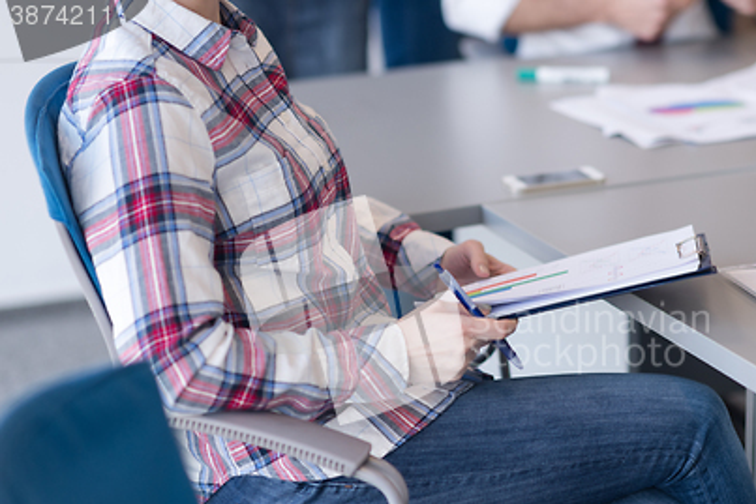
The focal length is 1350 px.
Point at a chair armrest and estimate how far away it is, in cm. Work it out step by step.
Position in the image: (284, 437)
Endpoints: (167, 415), (368, 456)
Size in the image = √((368 − 167)² + (456 − 415)²) = 205 px
Real size ≈ 20.1 cm
Distance = focal length × real size ÷ size in the image = 1350 × 20.1 ÷ 205 = 132.4 cm
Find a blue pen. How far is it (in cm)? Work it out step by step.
Position in the image: (475, 311)
Endpoints: (434, 263), (522, 368)
Size in the image = √((522 − 434)² + (368 − 263)²) = 137 px
Real size ≈ 14.9 cm
Distance = focal length × real size ÷ size in the image = 1350 × 14.9 ÷ 137 = 146.8 cm
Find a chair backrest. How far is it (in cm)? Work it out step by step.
Position in the image: (57, 188)
Endpoints: (38, 83), (113, 360)
Size in the image = √((113 − 38)² + (360 − 83)²) = 287 px
Real size ≈ 29.1 cm
Distance = focal length × real size ÷ size in the image = 1350 × 29.1 ÷ 287 = 136.9 cm
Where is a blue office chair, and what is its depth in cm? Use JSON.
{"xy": [274, 428], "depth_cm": 133.9}
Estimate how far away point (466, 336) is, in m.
1.437
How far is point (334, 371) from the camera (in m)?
1.409
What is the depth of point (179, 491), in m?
1.128
